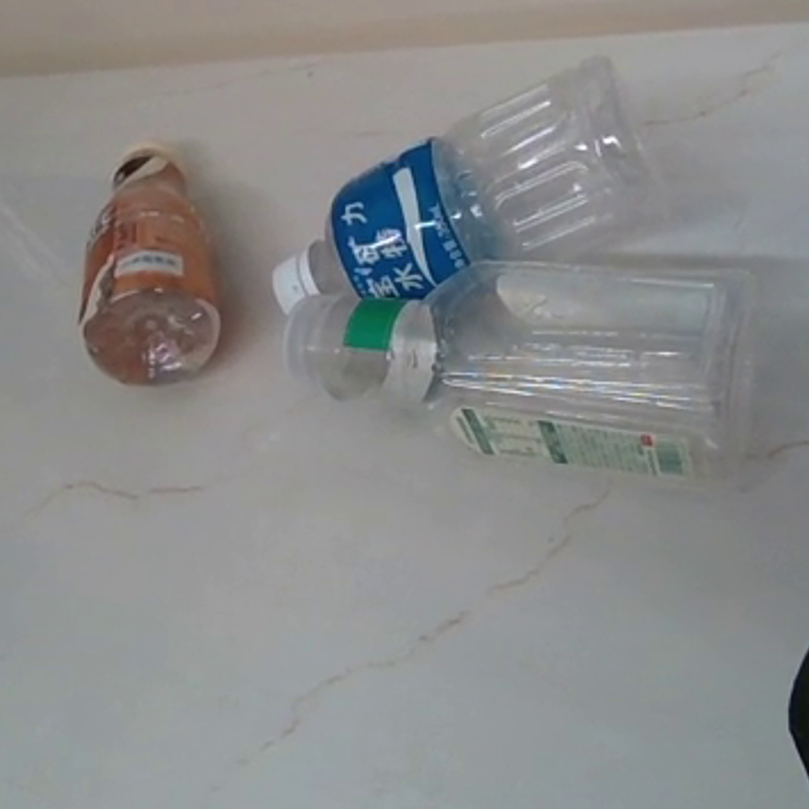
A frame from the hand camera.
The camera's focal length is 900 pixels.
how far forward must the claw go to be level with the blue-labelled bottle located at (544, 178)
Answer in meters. roughly 0.241m
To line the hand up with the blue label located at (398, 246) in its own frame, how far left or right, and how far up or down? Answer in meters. right: 0.016m / down: 0.047m
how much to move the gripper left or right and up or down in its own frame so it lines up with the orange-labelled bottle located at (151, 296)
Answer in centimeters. left: 8.2cm / down: 7.3cm
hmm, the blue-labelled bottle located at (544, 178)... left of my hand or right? right
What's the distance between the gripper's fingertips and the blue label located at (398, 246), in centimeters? roughly 25.3cm
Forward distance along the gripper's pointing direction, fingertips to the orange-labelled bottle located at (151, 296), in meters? roughly 0.260m
